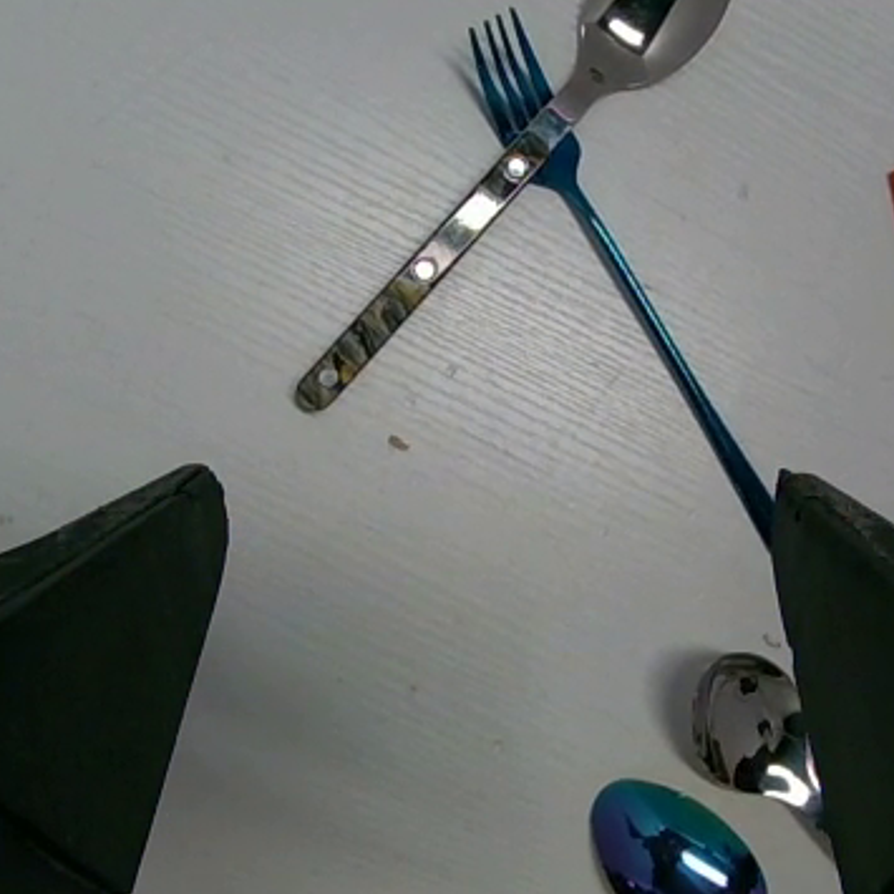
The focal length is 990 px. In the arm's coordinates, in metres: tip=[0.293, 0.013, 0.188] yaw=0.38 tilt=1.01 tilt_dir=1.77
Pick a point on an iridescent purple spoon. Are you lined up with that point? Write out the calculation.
Iridescent purple spoon: at (681, 872)
Where the gripper would land if lowered vertically: (367, 484)
Error right in the picture ≈ 0.104 m
Error up in the picture ≈ -0.128 m
Picture right, in the arm's axes = (cos(yaw), sin(yaw)) = (cos(0.38), sin(0.38)) = (0.929, 0.371)
Picture up, in the arm's axes = (-sin(yaw), cos(yaw)) = (-0.371, 0.929)
Move = error right · picture right + error up · picture up = 0.104 · (0.929, 0.371) + (-0.128) · (-0.371, 0.929) = (0.144, -0.080) m
Goal = tip + move = (0.293, 0.013) + (0.144, -0.080) = (0.437, -0.067) m
Length of the move = √(0.144² + (-0.080)²) = 0.165 m
Lined up (within 0.02 m)? 0.165 ≥ 0.02, so no
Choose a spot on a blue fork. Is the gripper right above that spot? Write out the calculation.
Blue fork: at (517, 91)
Where the gripper would land if lowered vertically: (367, 484)
Error right in the picture ≈ 0.047 m
Error up in the picture ≈ 0.133 m
Picture right, in the arm's axes = (cos(yaw), sin(yaw)) = (cos(0.38), sin(0.38)) = (0.929, 0.371)
Picture up, in the arm's axes = (-sin(yaw), cos(yaw)) = (-0.371, 0.929)
Move = error right · picture right + error up · picture up = 0.047 · (0.929, 0.371) + 0.133 · (-0.371, 0.929) = (-0.006, 0.141) m
Goal = tip + move = (0.293, 0.013) + (-0.006, 0.141) = (0.287, 0.154) m
Length of the move = √((-0.006)² + 0.141²) = 0.141 m
Lined up (within 0.02 m)? 0.141 ≥ 0.02, so no
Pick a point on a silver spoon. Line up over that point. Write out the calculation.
Silver spoon: at (658, 3)
Where the gripper would land if lowered vertically: (367, 484)
Error right in the picture ≈ 0.090 m
Error up in the picture ≈ 0.161 m
Picture right, in the arm's axes = (cos(yaw), sin(yaw)) = (cos(0.38), sin(0.38)) = (0.929, 0.371)
Picture up, in the arm's axes = (-sin(yaw), cos(yaw)) = (-0.371, 0.929)
Move = error right · picture right + error up · picture up = 0.090 · (0.929, 0.371) + 0.161 · (-0.371, 0.929) = (0.024, 0.183) m
Goal = tip + move = (0.293, 0.013) + (0.024, 0.183) = (0.317, 0.196) m
Length of the move = √(0.024² + 0.183²) = 0.185 m
Lined up before the move (within 0.02 m)? 0.185 ≥ 0.02, so no
